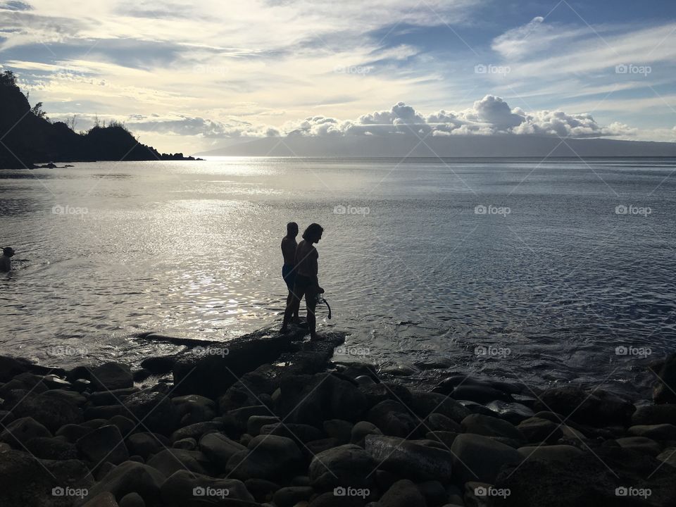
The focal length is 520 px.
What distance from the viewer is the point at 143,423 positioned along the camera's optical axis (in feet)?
28.6

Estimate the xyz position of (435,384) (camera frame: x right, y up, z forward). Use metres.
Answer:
(2.05, -2.75, 11.00)

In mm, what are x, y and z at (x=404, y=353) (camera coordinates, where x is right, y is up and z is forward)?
(1609, -2426, 12633)

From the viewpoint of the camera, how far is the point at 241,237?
30.5m

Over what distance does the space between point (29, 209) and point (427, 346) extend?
39071 mm

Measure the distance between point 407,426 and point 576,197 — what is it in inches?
2275

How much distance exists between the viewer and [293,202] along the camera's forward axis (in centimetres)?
5466

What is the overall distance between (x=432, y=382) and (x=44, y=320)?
1082cm

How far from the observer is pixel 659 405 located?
30.7 ft

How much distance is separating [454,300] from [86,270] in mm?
14306

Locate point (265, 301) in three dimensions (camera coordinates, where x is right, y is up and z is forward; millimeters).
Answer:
(-2280, -1501, 16500)

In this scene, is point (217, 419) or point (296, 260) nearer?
point (217, 419)

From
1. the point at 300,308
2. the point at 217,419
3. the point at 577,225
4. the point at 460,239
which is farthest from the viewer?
the point at 577,225

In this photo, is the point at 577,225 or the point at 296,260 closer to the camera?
the point at 296,260

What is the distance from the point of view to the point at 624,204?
51.0 metres

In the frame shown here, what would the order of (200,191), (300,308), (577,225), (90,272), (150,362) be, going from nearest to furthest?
1. (150,362)
2. (300,308)
3. (90,272)
4. (577,225)
5. (200,191)

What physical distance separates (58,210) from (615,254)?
38.9 meters

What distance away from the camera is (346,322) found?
1466cm

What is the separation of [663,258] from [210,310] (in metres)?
20.7

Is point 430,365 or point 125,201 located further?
point 125,201

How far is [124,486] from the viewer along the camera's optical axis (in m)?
6.38

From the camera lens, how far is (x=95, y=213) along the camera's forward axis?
40781 mm

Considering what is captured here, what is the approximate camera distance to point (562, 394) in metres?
9.89
